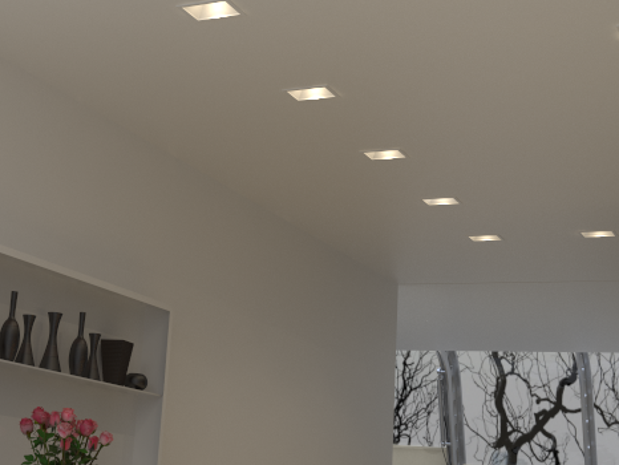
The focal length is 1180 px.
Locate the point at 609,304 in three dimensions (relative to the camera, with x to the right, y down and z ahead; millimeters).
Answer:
(2456, 592, 10103)

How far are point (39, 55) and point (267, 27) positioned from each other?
1081mm

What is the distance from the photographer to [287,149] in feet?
20.4

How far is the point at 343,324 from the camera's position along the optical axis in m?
8.64

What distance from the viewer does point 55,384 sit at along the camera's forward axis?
5046 mm

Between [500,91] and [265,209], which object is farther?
[265,209]

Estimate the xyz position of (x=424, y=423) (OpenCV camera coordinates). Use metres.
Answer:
(1.40, 2.35, 14.92)

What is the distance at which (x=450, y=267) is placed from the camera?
8983 mm

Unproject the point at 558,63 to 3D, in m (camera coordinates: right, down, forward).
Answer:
(0.99, -0.68, 4.86)

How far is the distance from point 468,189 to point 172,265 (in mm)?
1745

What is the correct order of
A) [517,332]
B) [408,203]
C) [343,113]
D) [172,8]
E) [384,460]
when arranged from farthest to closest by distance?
1. [517,332]
2. [384,460]
3. [408,203]
4. [343,113]
5. [172,8]

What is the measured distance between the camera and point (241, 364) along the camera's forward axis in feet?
23.3

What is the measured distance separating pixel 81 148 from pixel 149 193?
656 mm

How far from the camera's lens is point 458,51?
4.78 m

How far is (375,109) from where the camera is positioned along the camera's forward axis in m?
5.52

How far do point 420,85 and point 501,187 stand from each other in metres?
1.71

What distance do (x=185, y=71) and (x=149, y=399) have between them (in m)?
1.68

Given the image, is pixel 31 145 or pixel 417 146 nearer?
pixel 31 145

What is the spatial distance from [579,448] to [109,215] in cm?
970

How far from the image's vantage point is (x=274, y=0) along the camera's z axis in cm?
436

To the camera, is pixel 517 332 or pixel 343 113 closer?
pixel 343 113

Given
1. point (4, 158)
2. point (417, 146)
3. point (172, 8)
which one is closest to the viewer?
point (172, 8)

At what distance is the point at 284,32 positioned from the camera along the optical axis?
4.65 meters
